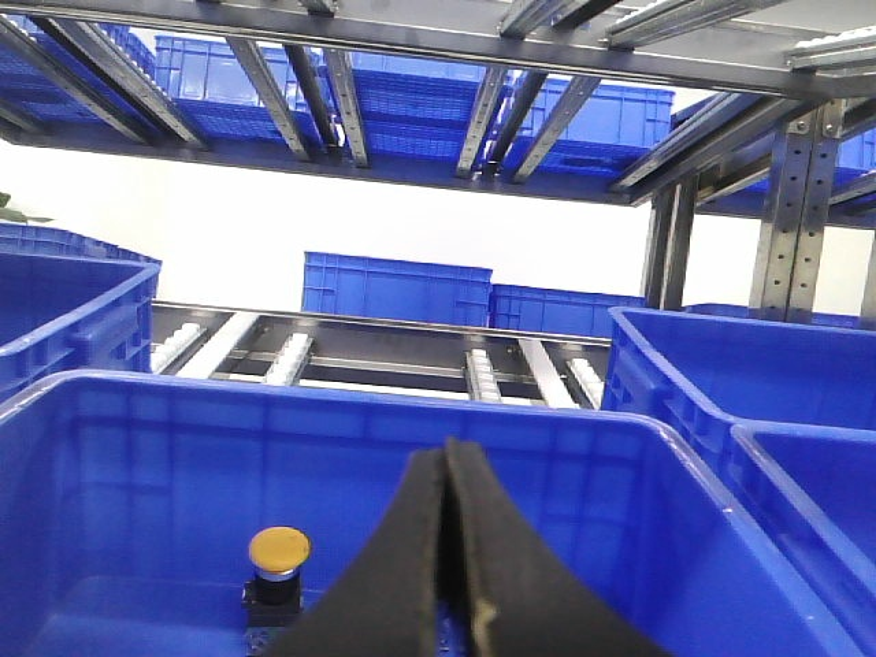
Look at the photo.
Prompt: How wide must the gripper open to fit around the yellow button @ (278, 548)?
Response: approximately 3.6 cm

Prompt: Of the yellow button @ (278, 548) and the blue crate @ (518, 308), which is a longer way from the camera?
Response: the blue crate

